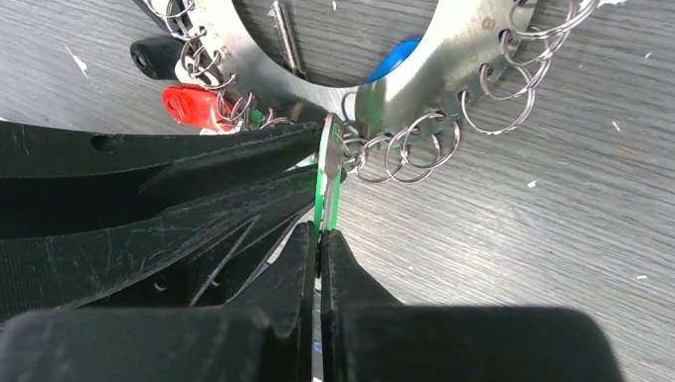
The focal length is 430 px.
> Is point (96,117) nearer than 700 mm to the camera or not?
yes
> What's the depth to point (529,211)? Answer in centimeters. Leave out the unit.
15.9
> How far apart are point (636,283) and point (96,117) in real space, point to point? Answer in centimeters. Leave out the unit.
31.9
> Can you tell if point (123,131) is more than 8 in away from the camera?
yes
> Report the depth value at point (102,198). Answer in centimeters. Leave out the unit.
14.6
